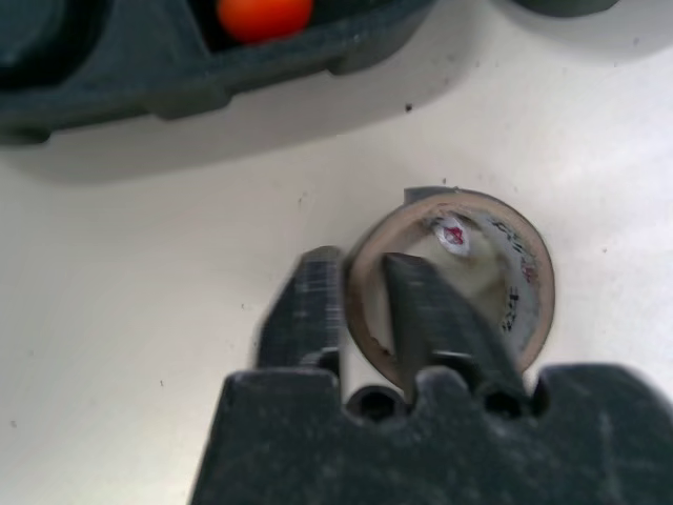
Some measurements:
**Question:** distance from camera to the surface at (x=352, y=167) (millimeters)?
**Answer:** Around 110 mm

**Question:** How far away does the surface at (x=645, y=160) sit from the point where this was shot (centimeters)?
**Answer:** Around 11.8 cm

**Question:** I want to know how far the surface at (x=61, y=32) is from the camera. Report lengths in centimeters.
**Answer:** Around 8.5 cm

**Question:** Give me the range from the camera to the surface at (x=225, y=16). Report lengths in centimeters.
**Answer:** Around 9.0 cm

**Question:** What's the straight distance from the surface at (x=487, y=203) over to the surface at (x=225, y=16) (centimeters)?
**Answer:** Around 7.6 cm

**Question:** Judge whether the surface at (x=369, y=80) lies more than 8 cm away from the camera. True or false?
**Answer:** True

